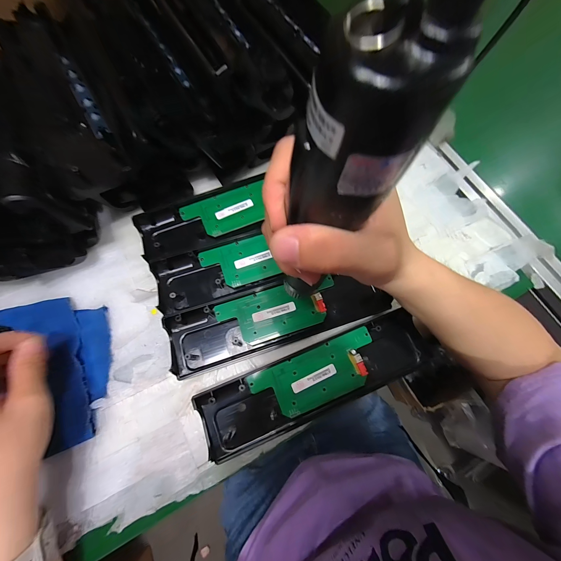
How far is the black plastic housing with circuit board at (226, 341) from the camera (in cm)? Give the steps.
Edge pixels: (171, 370), (392, 298)
Physical size: about 25.9 cm
Size in pixels = sqrt((392 - 171)^2 + (370 - 298)^2) = 232 px
Focal length: about 250 px
Depth = focal length * physical size / size in pixels = 250 * 25.9 / 232 = 27.9 cm
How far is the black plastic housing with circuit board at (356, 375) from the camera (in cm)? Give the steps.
Edge pixels: (208, 439), (437, 342)
Physical size: about 26.0 cm
Size in pixels = sqrt((437 - 208)^2 + (439 - 342)^2) = 249 px
Depth = focal length * physical size / size in pixels = 250 * 26.0 / 249 = 26.1 cm
